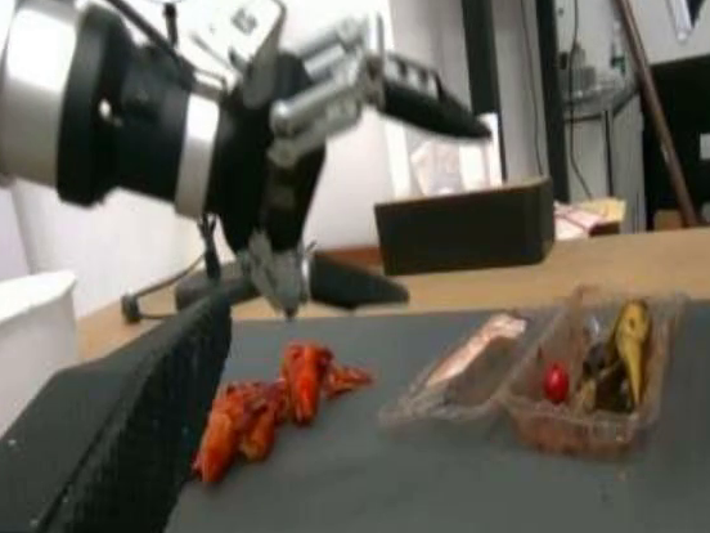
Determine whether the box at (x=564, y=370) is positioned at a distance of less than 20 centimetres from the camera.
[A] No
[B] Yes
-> A
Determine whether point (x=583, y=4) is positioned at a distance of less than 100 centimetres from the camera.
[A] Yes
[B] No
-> B
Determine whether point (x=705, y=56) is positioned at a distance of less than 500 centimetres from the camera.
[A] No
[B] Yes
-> B
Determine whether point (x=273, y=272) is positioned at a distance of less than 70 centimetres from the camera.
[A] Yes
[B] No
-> A
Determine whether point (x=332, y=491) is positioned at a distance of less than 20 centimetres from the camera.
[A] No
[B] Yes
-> A
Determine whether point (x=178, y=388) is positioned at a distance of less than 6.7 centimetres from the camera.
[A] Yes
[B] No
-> B
